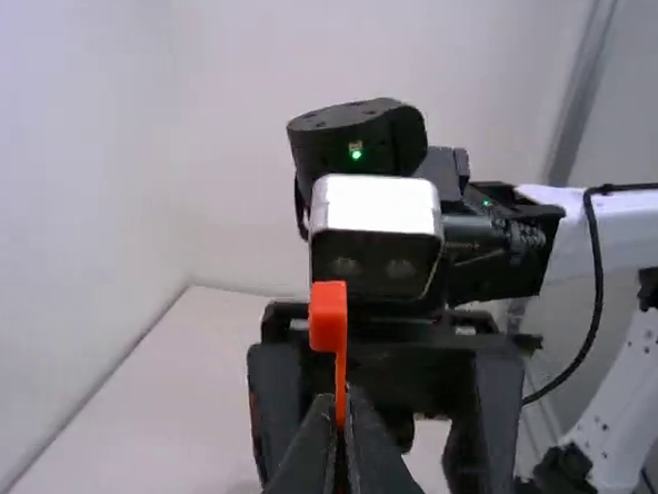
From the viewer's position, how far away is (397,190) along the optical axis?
13.9cm

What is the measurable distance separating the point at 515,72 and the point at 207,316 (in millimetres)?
806

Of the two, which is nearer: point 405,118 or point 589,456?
point 405,118

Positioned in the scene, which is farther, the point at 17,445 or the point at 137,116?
the point at 137,116

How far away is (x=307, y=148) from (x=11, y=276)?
54.0 centimetres

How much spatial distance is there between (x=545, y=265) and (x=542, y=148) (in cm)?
68.1

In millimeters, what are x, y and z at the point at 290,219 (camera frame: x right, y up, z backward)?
(-86, 61, -991)

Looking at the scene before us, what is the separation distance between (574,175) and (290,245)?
2.003 ft

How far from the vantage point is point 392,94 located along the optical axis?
84.9cm

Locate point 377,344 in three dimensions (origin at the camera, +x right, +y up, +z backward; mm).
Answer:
(19, -38, -167)

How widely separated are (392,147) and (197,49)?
0.789 metres

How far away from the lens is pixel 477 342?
17.4 cm

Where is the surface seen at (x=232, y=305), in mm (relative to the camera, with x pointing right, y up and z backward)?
(-228, -139, -1033)

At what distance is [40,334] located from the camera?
62.6 cm

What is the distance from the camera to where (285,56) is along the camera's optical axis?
85.2cm

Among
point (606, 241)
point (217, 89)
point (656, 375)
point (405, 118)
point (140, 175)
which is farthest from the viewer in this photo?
point (217, 89)

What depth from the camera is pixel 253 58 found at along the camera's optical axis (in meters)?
0.863

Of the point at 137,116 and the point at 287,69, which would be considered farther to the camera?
the point at 287,69

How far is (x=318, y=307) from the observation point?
0.081 metres

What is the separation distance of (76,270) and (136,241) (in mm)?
168

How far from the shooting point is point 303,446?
67mm

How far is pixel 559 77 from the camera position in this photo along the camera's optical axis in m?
0.793

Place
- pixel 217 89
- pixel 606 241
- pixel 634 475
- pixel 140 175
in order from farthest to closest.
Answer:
pixel 217 89
pixel 140 175
pixel 634 475
pixel 606 241
